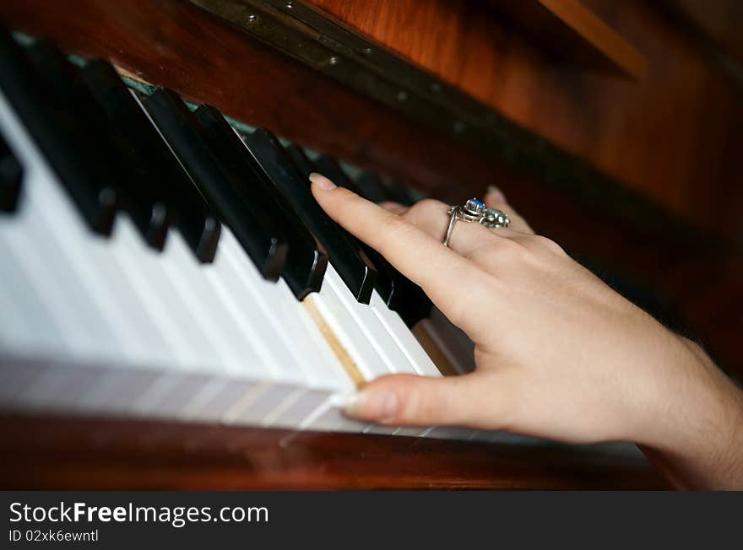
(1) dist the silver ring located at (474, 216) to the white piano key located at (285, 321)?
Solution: 0.101 m
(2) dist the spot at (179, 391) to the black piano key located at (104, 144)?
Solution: 0.076 m
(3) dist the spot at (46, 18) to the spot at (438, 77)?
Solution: 0.159 m
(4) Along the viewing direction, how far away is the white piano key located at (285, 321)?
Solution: 0.309 m
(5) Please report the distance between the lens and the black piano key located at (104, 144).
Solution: 0.294 m
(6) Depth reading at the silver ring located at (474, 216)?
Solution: 0.380 m
